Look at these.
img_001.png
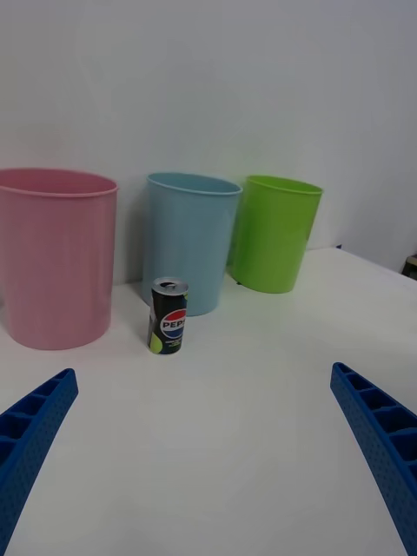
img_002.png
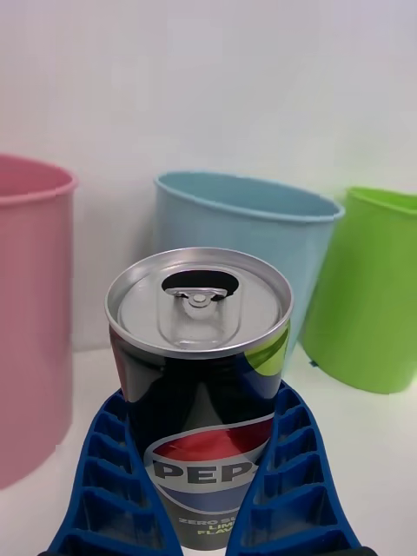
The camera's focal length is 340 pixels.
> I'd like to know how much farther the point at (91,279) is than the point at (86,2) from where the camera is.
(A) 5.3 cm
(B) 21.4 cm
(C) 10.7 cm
C
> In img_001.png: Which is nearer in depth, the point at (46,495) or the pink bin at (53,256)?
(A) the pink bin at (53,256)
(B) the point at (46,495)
B
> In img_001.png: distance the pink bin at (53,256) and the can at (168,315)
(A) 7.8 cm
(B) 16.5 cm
B
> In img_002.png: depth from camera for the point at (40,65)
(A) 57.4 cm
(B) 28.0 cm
B
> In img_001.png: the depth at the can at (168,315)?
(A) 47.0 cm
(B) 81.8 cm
A
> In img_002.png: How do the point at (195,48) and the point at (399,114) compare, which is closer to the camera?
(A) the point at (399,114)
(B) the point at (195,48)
B
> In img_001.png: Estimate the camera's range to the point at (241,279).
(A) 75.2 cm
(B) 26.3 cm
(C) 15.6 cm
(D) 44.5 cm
A
